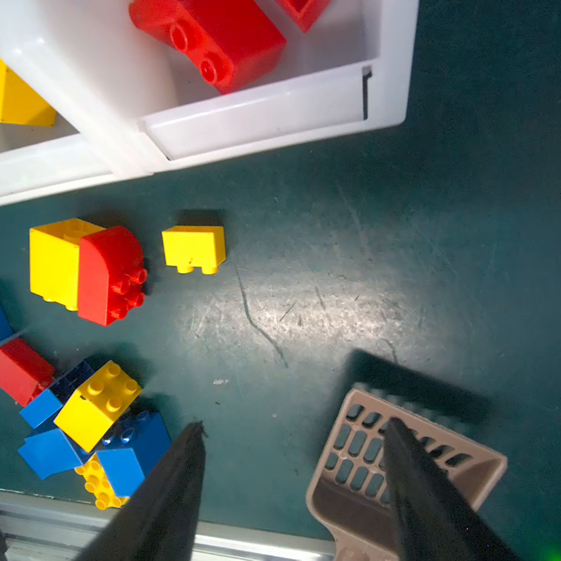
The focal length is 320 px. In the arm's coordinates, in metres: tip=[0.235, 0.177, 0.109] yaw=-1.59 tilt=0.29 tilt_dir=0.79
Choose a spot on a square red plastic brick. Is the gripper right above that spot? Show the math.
Square red plastic brick: at (21, 372)
Where the gripper would land: (318, 306)
Offset right in the image: about -0.216 m
Offset up in the image: about -0.061 m
Image right, in the arm's axes = (cos(yaw), sin(yaw)) = (cos(-1.59), sin(-1.59)) = (-0.019, -1.000)
Image up, in the arm's axes = (-sin(yaw), cos(yaw)) = (1.000, -0.019)
Move = offset right * image right + offset up * image up = -0.216 * (-0.019, -1.000) + (-0.061) * (1.000, -0.019) = (-0.057, 0.217) m
Goal = tip + move = (0.235, 0.177) + (-0.057, 0.217) = (0.178, 0.394) m
Length of the move = sqrt((-0.057)^2 + 0.217^2) = 0.224 m
Lined up (within 0.02 m)? 0.224 >= 0.02, so no
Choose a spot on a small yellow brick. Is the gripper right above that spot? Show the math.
Small yellow brick: at (109, 392)
Where the gripper would land: (318, 306)
Offset right in the image: about -0.139 m
Offset up in the image: about -0.062 m
Image right, in the arm's axes = (cos(yaw), sin(yaw)) = (cos(-1.59), sin(-1.59)) = (-0.019, -1.000)
Image up, in the arm's axes = (-sin(yaw), cos(yaw)) = (1.000, -0.019)
Move = offset right * image right + offset up * image up = -0.139 * (-0.019, -1.000) + (-0.062) * (1.000, -0.019) = (-0.059, 0.140) m
Goal = tip + move = (0.235, 0.177) + (-0.059, 0.140) = (0.176, 0.317) m
Length of the move = sqrt((-0.059)^2 + 0.140^2) = 0.152 m
Lined up (within 0.02 m)? 0.152 >= 0.02, so no
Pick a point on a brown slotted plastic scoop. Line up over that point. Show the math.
Brown slotted plastic scoop: at (348, 489)
Where the gripper would land: (318, 306)
Offset right in the image: about 0.024 m
Offset up in the image: about -0.124 m
Image right, in the arm's axes = (cos(yaw), sin(yaw)) = (cos(-1.59), sin(-1.59)) = (-0.019, -1.000)
Image up, in the arm's axes = (-sin(yaw), cos(yaw)) = (1.000, -0.019)
Move = offset right * image right + offset up * image up = 0.024 * (-0.019, -1.000) + (-0.124) * (1.000, -0.019) = (-0.124, -0.022) m
Goal = tip + move = (0.235, 0.177) + (-0.124, -0.022) = (0.111, 0.155) m
Length of the move = sqrt((-0.124)^2 + (-0.022)^2) = 0.126 m
Lined up already (within 0.02 m)? 0.126 >= 0.02, so no
